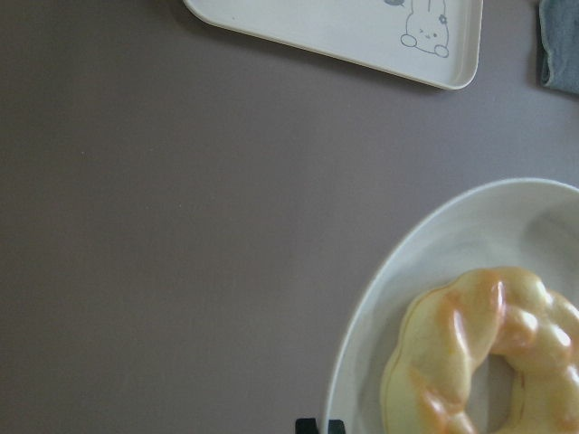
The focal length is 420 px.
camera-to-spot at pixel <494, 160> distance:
46.2 cm
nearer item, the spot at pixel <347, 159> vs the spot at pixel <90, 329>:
The spot at pixel <90, 329>
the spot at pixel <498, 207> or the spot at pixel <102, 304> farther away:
The spot at pixel <102, 304>
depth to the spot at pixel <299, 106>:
37.6 cm
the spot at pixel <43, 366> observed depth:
30.3 cm
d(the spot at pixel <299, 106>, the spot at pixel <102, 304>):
23.1 cm
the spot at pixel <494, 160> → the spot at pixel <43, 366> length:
46.5 cm
